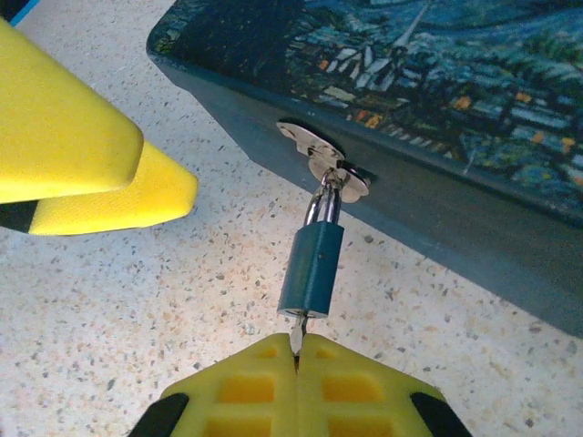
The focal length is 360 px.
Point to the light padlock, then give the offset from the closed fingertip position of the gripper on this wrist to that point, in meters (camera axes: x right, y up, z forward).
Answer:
(311, 269), offset (0.003, 0.023, -0.002)

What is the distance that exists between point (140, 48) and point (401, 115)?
0.293 m

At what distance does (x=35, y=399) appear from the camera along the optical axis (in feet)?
0.598

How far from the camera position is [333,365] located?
0.242ft

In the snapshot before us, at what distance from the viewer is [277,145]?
128 mm

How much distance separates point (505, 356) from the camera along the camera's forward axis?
11.1cm

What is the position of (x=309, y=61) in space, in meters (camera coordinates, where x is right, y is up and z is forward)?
(0.004, 0.041, 0.090)

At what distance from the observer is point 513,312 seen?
0.379ft

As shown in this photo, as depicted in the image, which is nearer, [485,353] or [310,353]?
[310,353]

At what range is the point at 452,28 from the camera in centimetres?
7.6

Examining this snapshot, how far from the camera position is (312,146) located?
0.096 meters

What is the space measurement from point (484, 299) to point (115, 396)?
0.163 metres

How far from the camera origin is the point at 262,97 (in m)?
0.093

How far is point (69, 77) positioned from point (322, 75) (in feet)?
0.177

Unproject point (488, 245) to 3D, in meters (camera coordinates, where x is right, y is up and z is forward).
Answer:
(0.048, -0.006, 0.086)

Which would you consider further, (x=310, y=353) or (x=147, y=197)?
(x=147, y=197)

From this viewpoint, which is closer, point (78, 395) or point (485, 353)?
point (485, 353)

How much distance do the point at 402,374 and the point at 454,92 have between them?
2.24 inches
